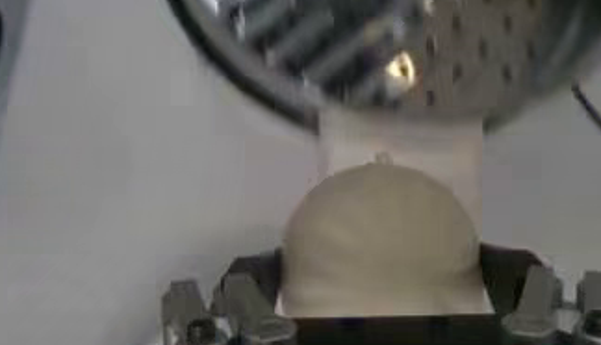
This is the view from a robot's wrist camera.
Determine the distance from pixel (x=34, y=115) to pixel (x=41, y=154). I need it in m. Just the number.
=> 0.03
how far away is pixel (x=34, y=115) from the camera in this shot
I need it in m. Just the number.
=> 0.50
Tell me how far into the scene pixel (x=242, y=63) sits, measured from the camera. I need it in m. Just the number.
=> 0.32
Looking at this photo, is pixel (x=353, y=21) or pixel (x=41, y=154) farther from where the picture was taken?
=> pixel (x=41, y=154)
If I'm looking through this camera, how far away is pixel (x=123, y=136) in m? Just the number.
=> 0.50
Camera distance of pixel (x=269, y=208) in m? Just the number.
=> 0.50
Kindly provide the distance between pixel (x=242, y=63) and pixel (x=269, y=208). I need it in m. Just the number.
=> 0.21
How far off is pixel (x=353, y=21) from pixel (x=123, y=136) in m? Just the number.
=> 0.22
